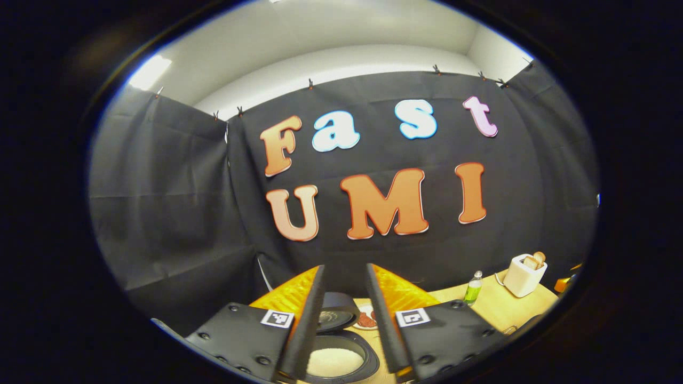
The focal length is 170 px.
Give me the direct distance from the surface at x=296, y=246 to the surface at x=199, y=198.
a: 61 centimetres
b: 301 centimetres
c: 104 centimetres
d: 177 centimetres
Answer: a
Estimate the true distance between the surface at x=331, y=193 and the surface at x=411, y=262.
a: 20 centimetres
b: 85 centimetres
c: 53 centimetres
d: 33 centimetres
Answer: c
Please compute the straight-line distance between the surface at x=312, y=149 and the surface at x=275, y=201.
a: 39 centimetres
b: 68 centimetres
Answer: a
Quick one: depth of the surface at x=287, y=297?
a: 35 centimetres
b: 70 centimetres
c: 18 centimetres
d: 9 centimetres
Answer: d
